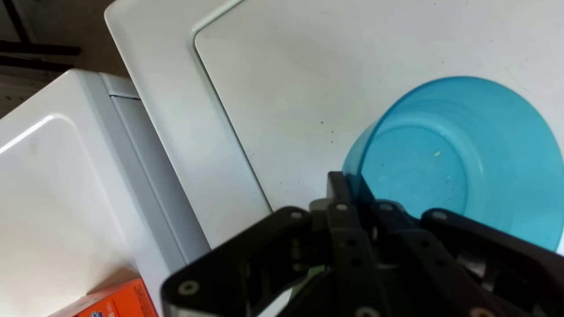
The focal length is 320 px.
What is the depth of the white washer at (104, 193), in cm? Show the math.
Real span ≈ 27.9 cm
Edges: (104, 74), (104, 283)
Span in the image = 283 - 74 = 209 px
Distance from the camera = focal length × real span / span in the image = 320 × 27.9 / 209 = 42.7 cm
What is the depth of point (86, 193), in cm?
41.6
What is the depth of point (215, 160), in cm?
36.3
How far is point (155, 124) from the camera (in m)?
0.38
